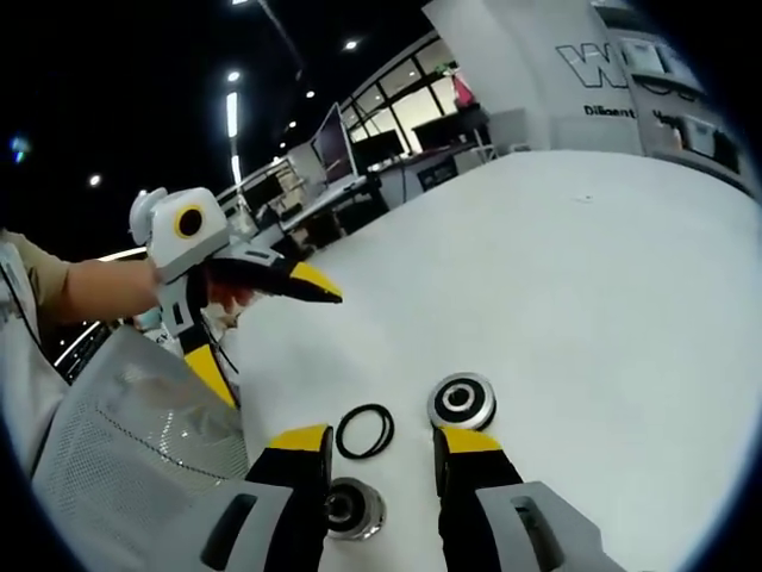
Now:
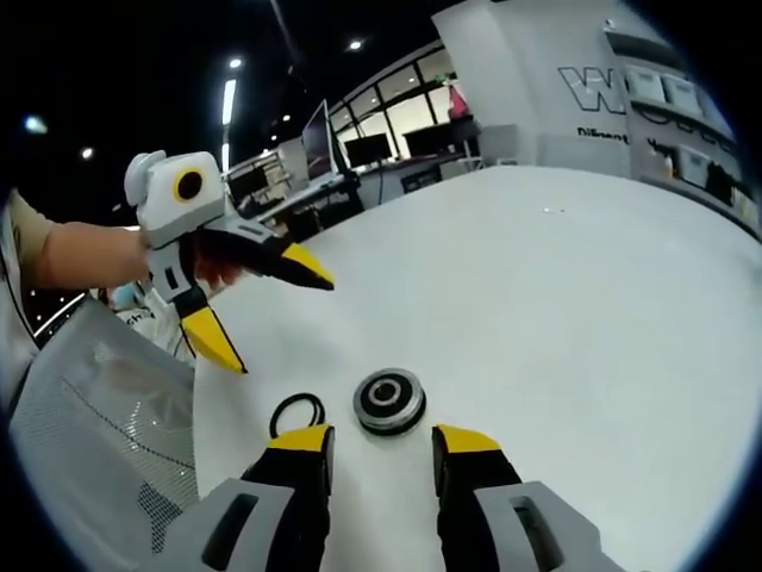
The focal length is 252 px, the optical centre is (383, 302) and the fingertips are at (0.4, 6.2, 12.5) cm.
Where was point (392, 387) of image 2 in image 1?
[465, 392]
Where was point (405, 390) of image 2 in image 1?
[477, 394]
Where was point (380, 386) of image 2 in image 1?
[452, 391]
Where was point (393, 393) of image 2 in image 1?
[464, 398]
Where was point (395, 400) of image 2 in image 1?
[467, 405]
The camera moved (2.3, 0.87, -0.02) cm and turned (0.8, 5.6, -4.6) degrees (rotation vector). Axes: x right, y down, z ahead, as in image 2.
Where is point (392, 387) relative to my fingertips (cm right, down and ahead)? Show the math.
In image 1: (465, 392)
Lens distortion: too large to triangulate
Depth by eye ≈ 14.1 cm
Right of the camera ≈ 0.5 cm
Down from the camera ≈ 5.0 cm
Offset = (right, down, depth) - fingertips = (0.5, 5.0, 14.1) - (0.4, 6.2, 12.5) = (0.1, -1.2, 1.6) cm
Between the fingers? no
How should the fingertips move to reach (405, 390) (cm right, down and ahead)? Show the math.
In image 1: (477, 394)
Lens distortion: too large to triangulate
Depth by eye ≈ 13.9 cm
Right of the camera ≈ 1.2 cm
Down from the camera ≈ 5.1 cm
Offset = (right, down, depth) - fingertips = (1.2, 5.1, 13.9) - (0.4, 6.2, 12.5) = (0.8, -1.1, 1.4) cm
Between the fingers? maybe
